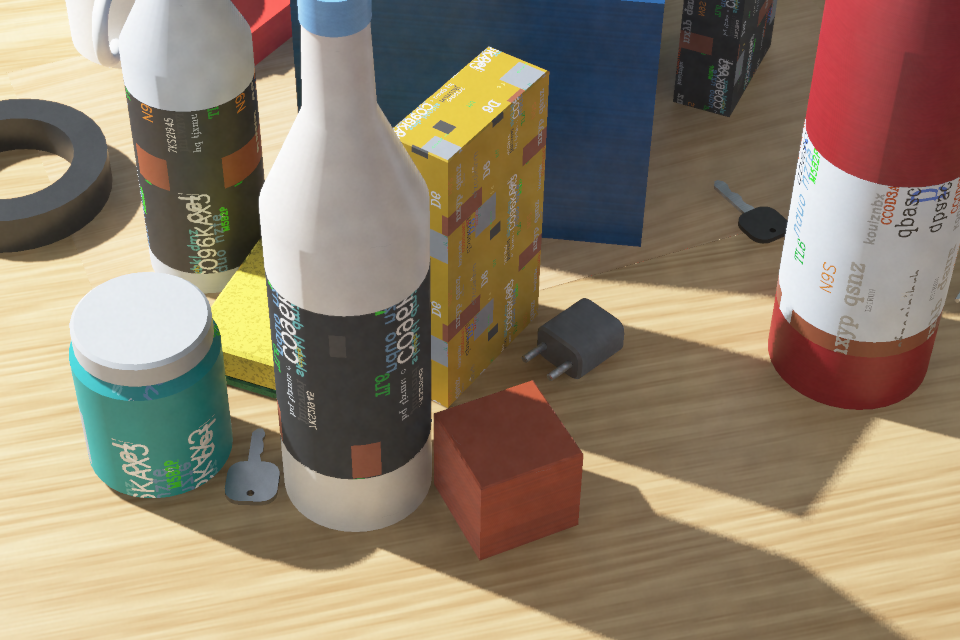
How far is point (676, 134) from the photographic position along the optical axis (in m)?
1.160

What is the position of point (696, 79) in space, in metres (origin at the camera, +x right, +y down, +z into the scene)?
(0.136, -0.151, 1.164)

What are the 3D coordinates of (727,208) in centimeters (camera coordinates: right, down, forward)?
(14.8, -6.7, 111.0)

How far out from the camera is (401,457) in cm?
90.1

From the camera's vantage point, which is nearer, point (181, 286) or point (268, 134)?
point (181, 286)

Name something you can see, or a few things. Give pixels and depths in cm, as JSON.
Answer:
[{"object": "box", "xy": [481, 210], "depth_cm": 92.3}, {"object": "key", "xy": [755, 218], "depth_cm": 109.8}]

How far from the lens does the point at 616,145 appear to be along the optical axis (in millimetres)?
1034

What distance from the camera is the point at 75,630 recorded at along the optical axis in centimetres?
88.2

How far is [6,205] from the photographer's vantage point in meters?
1.067

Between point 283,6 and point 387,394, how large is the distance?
0.429 m

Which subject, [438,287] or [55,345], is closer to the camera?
[438,287]

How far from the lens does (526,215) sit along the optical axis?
3.187 ft

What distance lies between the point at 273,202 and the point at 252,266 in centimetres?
22.4

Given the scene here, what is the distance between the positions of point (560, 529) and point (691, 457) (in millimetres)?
87

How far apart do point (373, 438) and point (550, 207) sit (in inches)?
9.60

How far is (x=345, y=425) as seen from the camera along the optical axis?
0.873 metres

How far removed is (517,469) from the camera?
34.86 inches
